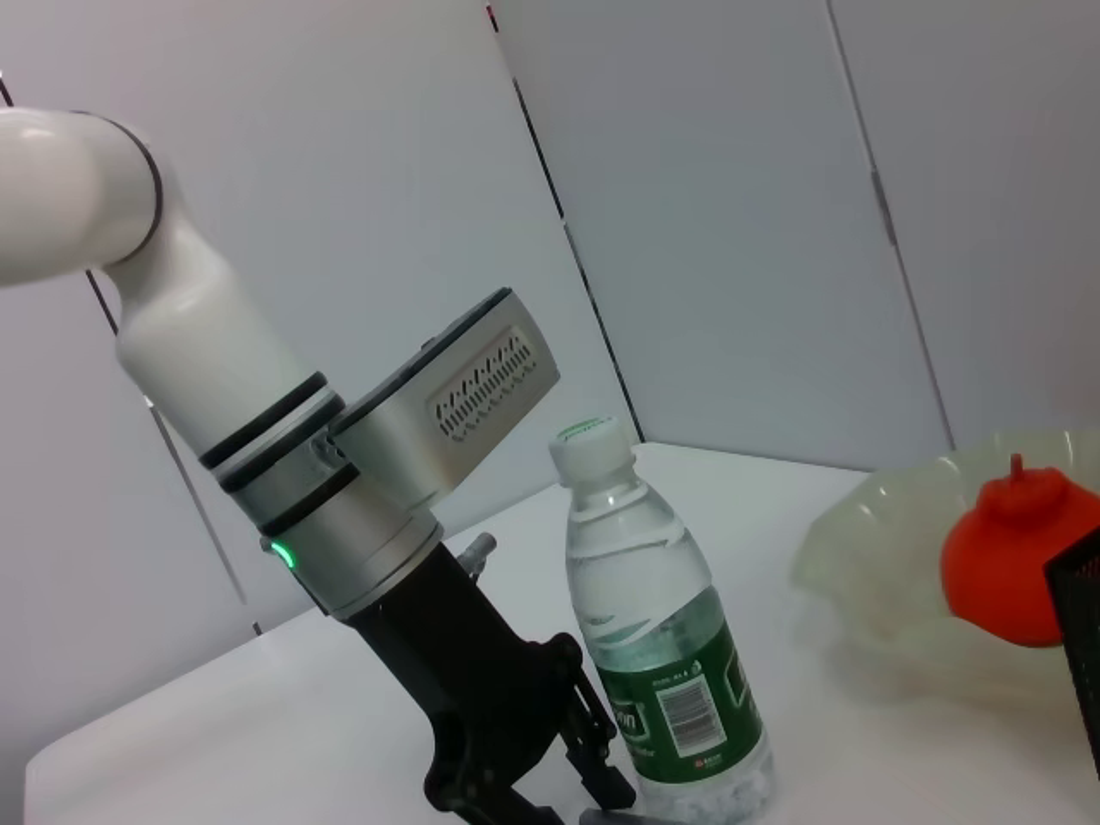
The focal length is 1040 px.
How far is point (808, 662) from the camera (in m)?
0.544
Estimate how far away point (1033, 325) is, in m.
0.581
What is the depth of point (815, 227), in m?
0.698
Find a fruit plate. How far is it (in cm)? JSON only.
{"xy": [868, 557], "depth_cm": 55.2}
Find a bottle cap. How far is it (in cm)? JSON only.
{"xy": [590, 447], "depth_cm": 41.6}
